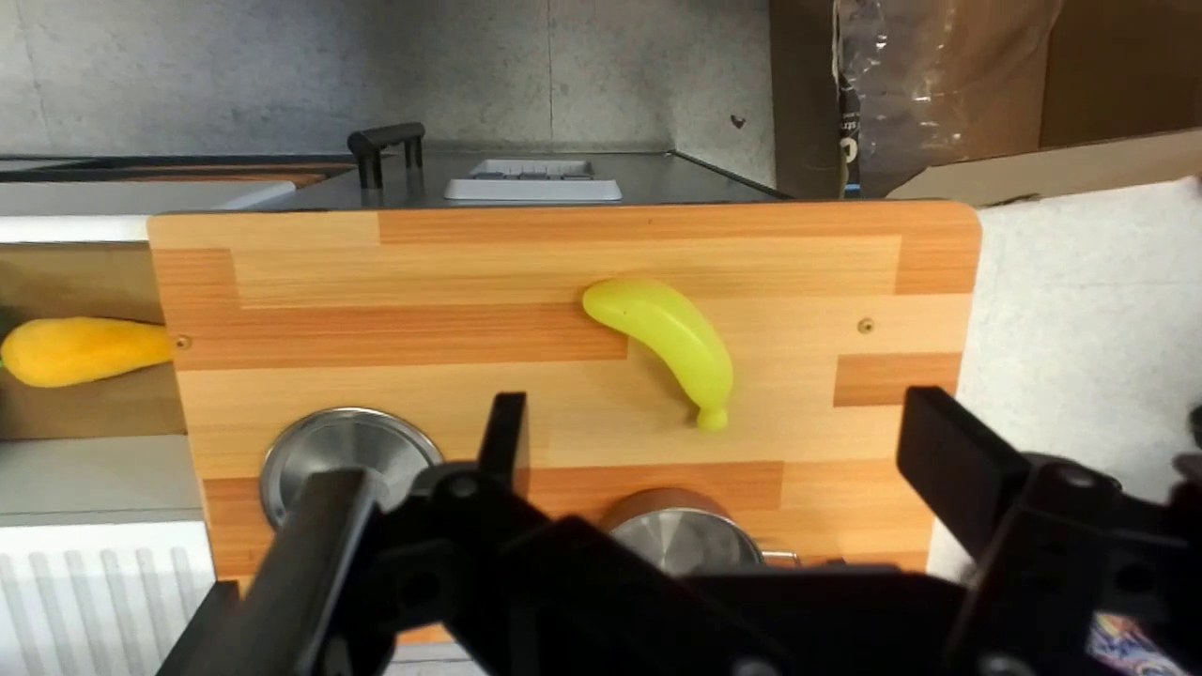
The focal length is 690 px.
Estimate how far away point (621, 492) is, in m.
0.370
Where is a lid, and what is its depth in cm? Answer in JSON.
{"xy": [352, 445], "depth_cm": 35.6}
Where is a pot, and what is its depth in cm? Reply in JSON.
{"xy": [685, 539], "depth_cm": 37.0}
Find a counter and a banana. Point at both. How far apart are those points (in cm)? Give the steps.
Counter: pixel (310, 394), depth ≈ 34.6 cm
Banana: pixel (681, 340), depth ≈ 33.2 cm
Offset across the image ≈ 18.6 cm
Depth offset = 34.6 − 33.2 = 1.4 cm
Distance = √(offset across the image² + depth offset²) = √(18.6² + 1.4²) = 18.7 cm
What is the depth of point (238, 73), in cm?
79.1
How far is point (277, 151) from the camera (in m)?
0.821
